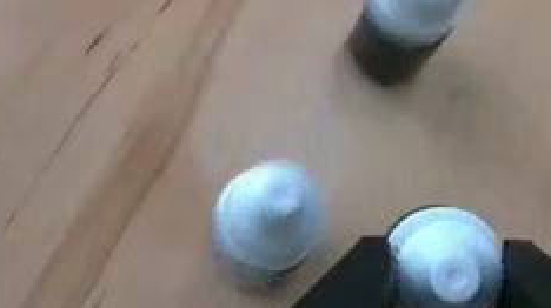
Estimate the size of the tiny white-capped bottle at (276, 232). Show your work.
Physical size ≈ 1.7 cm
Endpoints: (236, 180), (299, 262)
Size in the image = sqrt((299 - 236)^2 + (262 - 180)^2) = 103 px
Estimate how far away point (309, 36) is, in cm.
17.4
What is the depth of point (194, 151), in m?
0.16
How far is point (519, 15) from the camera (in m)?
0.19
